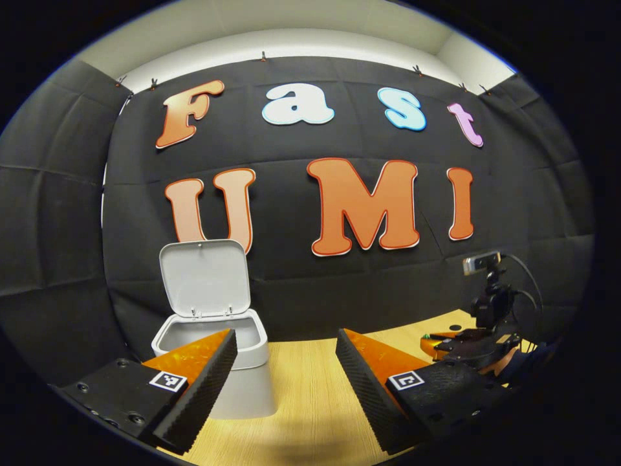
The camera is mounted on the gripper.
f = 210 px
What's the camera depth reading for the point at (x=222, y=110)?
A) 23.4 in B) 5.4 in C) 48.8 in D) 11.2 in
A) 23.4 in
depth of the point at (x=158, y=182)
A) 11.0 in B) 23.3 in
B) 23.3 in
Find the depth of the point at (x=129, y=353).
A) 36.1 in B) 4.7 in C) 9.3 in D) 18.3 in
D) 18.3 in
Estimate, in the real 3D scene, the distance from the point at (x=127, y=287) to the point at (x=222, y=110).
A) 23.6 in B) 33.6 in
B) 33.6 in
Distance of the point at (x=151, y=162) relative to the point at (x=158, y=182)?
A) 4.4 in B) 18.2 in C) 9.0 in D) 2.2 in
A) 4.4 in
Estimate the camera's range to the point at (x=151, y=162).
A) 22.9 in B) 34.8 in C) 53.1 in D) 81.0 in
A) 22.9 in
Can you tell how far the point at (x=127, y=287) is from the camera?
A) 44.7 in B) 20.9 in
B) 20.9 in
Depth to the point at (x=235, y=191), please.
A) 23.2 in B) 13.8 in
A) 23.2 in
